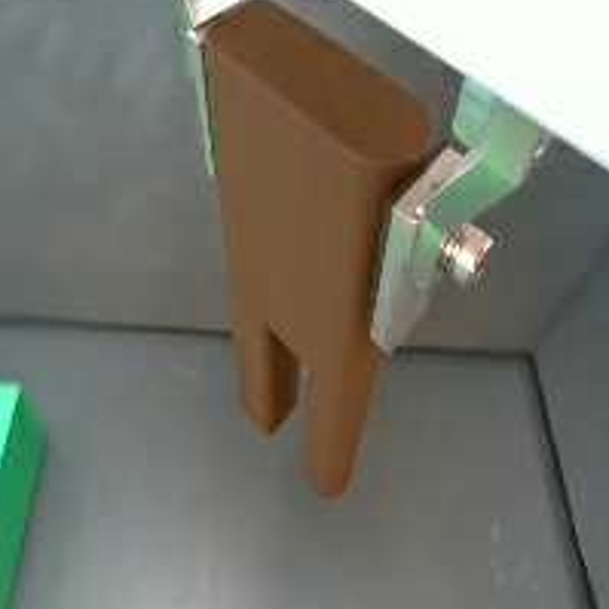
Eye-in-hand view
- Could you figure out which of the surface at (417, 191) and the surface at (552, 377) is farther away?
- the surface at (552, 377)
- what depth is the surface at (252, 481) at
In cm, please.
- 33.3cm
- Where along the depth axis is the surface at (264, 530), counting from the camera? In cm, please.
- 31.8cm
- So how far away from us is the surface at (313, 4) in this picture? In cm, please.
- 34.7cm
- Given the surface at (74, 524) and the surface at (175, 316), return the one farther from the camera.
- the surface at (175, 316)
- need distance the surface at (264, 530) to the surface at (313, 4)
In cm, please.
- 28.0cm
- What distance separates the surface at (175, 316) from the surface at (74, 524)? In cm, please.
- 13.4cm
